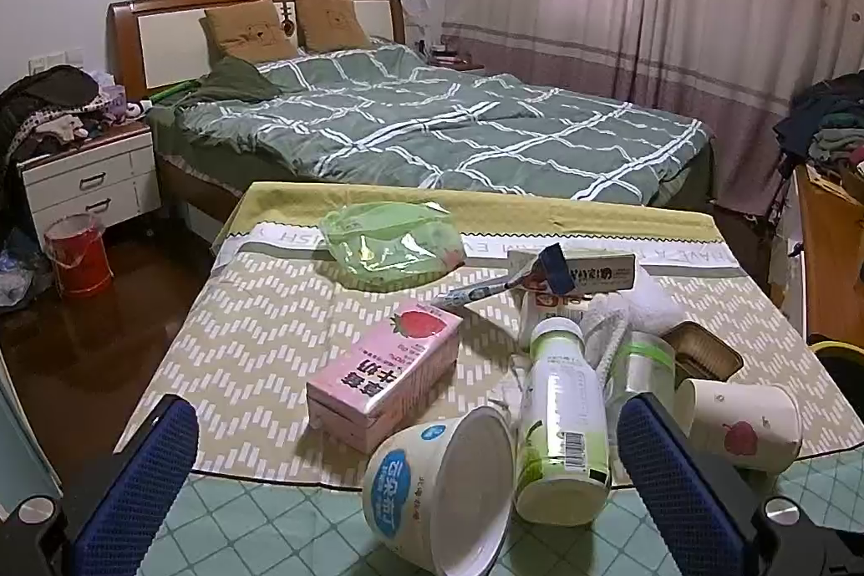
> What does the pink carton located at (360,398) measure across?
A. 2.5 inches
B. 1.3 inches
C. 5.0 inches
A.
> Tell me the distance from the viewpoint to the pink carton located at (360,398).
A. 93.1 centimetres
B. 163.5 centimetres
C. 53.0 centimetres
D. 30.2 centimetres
D.
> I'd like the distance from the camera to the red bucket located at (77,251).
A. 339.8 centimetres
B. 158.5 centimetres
B.
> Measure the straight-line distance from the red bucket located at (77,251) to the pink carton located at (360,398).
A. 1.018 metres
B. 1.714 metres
B.
